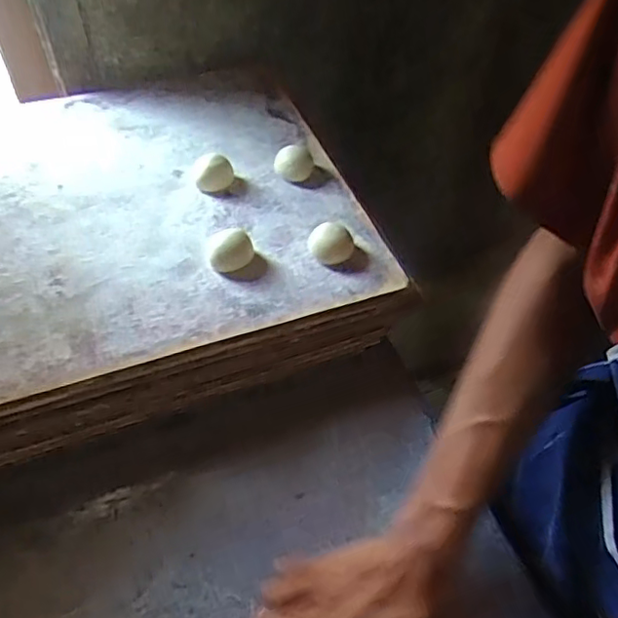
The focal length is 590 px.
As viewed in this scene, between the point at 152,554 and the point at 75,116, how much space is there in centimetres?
56.8

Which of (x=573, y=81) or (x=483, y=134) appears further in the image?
(x=483, y=134)

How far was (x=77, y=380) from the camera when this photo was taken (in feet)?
1.553

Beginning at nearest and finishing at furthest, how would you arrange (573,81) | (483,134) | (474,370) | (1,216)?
(573,81) → (474,370) → (1,216) → (483,134)

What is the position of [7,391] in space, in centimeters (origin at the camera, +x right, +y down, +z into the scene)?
(-23.7, 6.5, 46.6)

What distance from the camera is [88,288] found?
53.9 cm

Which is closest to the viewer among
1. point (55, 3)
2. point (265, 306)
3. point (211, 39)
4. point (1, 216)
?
point (265, 306)

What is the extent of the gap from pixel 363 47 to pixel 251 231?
455 millimetres

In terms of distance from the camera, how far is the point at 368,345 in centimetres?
59.2

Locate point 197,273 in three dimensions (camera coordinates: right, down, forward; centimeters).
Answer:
(-10.4, -3.3, 54.9)

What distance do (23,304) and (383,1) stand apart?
0.646 m

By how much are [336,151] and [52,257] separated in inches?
22.44

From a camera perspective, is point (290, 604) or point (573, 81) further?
point (290, 604)

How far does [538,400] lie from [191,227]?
36.5cm

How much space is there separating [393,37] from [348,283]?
531mm

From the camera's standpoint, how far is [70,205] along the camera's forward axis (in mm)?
615

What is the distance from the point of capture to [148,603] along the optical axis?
442 mm

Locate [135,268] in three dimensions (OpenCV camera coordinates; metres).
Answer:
(-0.162, -0.038, 0.555)

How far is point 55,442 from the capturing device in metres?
0.509

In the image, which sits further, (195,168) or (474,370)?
(195,168)

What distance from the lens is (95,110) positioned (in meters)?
0.761

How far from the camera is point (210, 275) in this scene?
54.6 centimetres

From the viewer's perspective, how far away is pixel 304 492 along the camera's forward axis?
0.498 m
